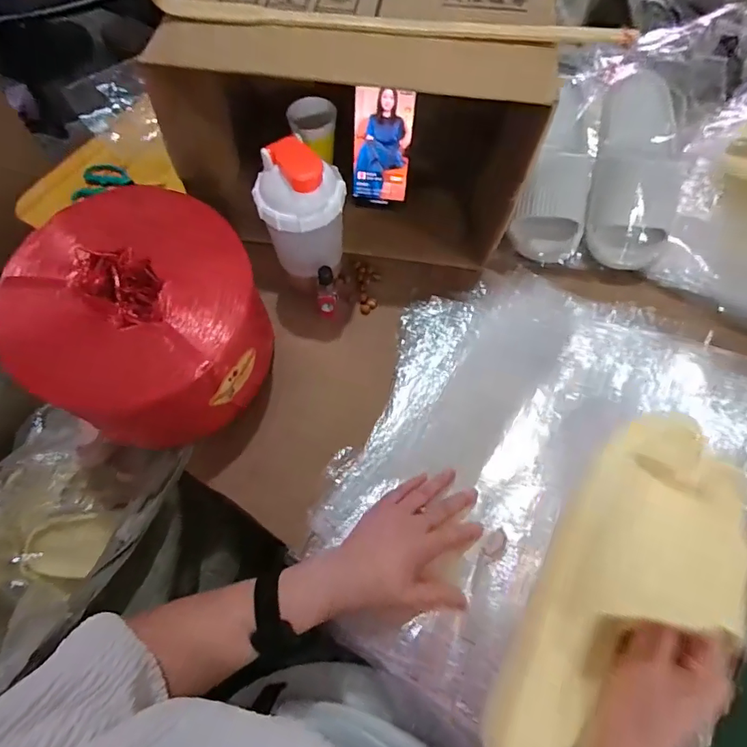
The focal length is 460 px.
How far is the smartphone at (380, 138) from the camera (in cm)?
59.1
